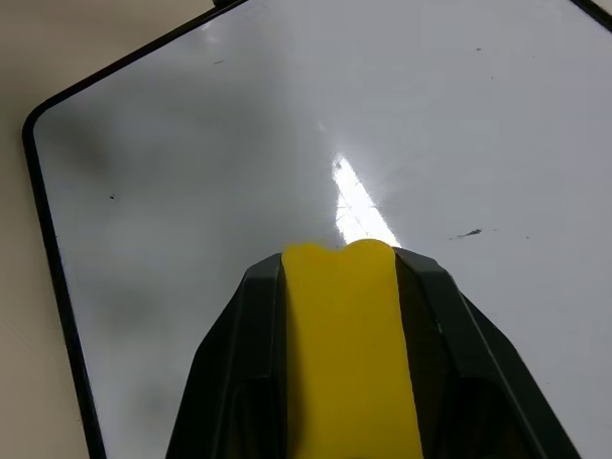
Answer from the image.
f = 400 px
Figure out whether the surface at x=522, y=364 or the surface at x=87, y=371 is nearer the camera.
the surface at x=522, y=364
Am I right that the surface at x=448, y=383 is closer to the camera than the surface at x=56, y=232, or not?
yes
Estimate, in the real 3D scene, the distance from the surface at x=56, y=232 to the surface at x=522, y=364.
about 15.7 cm
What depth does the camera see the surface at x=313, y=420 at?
about 7.4 cm
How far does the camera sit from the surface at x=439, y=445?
about 6.7 cm
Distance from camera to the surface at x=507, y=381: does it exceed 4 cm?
yes
